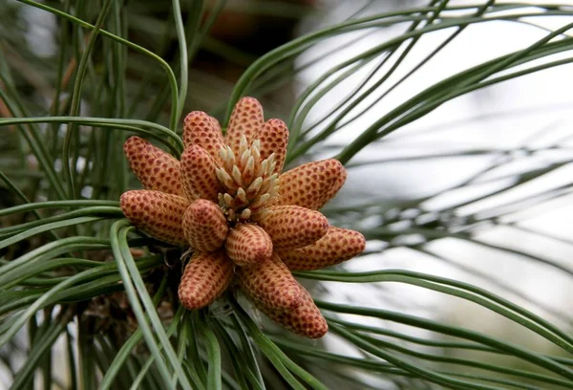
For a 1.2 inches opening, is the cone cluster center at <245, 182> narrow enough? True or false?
true
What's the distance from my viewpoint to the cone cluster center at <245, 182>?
10.6 inches
